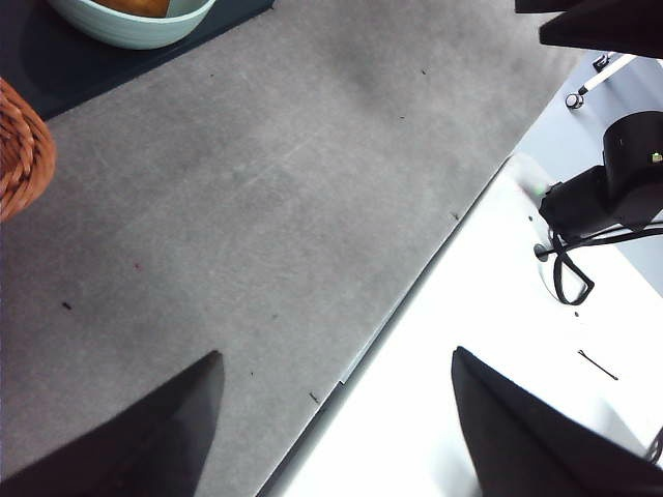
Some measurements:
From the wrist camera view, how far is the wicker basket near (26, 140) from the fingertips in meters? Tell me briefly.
The wicker basket is 0.195 m away.
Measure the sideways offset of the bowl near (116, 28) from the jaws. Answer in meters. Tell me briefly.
My estimate is 0.137 m to the left.
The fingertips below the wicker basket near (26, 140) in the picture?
Yes.
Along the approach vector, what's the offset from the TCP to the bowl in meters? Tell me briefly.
About 0.212 m.
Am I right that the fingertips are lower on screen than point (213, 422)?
No.
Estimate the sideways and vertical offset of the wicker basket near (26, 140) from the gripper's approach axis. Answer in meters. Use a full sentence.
The gripper should go 0.148 m to the left and 0.041 m up.
